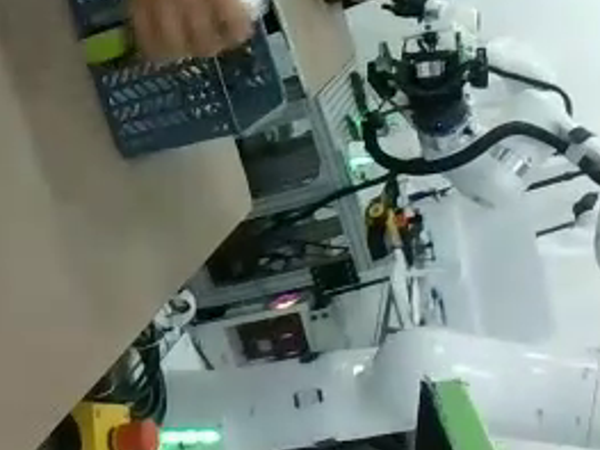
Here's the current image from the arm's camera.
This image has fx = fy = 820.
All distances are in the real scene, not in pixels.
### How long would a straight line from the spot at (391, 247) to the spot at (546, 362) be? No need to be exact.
~228 cm.

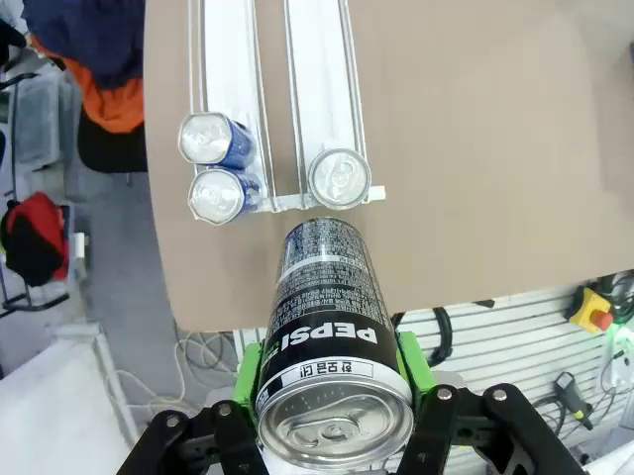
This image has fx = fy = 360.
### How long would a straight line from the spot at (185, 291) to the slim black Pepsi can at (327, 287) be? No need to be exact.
~38 cm.

